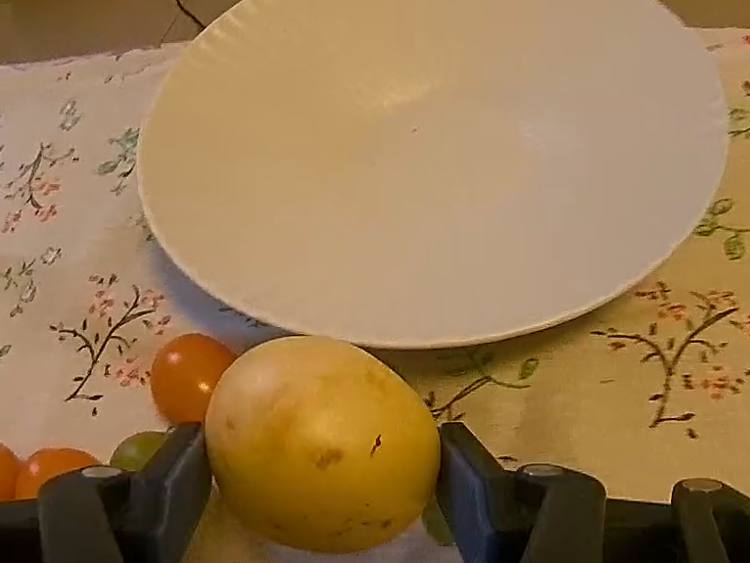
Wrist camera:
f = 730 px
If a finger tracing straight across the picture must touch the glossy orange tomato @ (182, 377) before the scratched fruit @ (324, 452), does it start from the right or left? left
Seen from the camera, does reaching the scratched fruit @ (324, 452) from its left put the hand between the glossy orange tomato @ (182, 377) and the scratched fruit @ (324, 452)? yes
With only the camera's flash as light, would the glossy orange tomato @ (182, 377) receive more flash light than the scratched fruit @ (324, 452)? no
